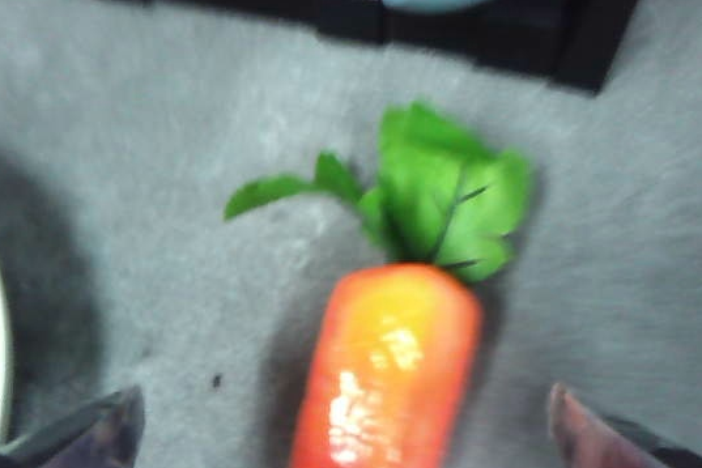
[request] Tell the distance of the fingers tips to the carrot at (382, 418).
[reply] Around 8 millimeters, I'd say.
